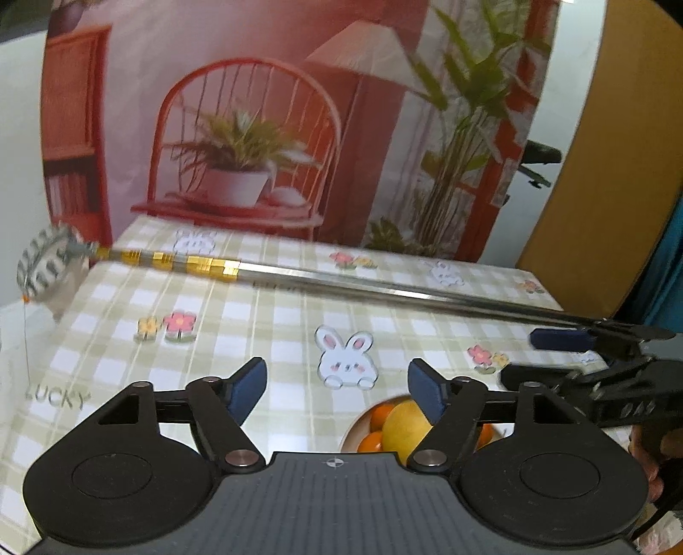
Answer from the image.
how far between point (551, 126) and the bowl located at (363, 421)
Approximately 125.1 centimetres.

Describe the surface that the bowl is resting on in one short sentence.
It is on a table with a pale checked cover printed with bunnies and flowers.

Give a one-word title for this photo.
Tabletop

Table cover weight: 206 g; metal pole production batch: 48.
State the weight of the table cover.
The table cover weighs 206 g.

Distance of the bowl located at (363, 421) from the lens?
Approximately 27.6 centimetres.

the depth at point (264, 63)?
Approximately 49.1 centimetres.

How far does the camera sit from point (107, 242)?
Approximately 63.2 centimetres.

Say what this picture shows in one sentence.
A black gripper with blue pads is in front of a table holding a bowl of orange and yellow round items, with a long metal pole across the table and a printed backdrop of a red chair and plants behind it.

